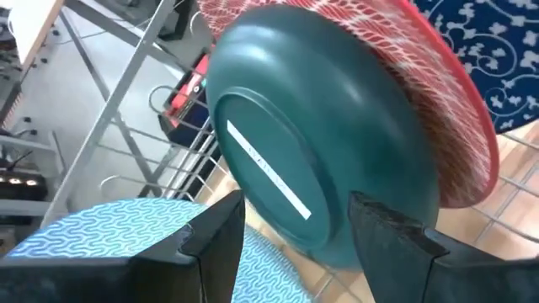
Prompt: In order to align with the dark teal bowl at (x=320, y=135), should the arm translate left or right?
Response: right

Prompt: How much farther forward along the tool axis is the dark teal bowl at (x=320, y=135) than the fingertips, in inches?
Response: approximately 1.1 inches

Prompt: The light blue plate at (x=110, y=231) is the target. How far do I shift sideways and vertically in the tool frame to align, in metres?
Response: left by 0.137 metres, down by 0.075 metres

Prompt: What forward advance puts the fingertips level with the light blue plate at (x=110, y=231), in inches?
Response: approximately 3.2 inches

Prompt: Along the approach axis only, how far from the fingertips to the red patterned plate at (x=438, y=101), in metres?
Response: approximately 0.011 metres

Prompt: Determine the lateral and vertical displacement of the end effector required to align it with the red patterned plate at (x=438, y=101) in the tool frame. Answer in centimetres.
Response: right by 5.5 centimetres, up by 3.9 centimetres

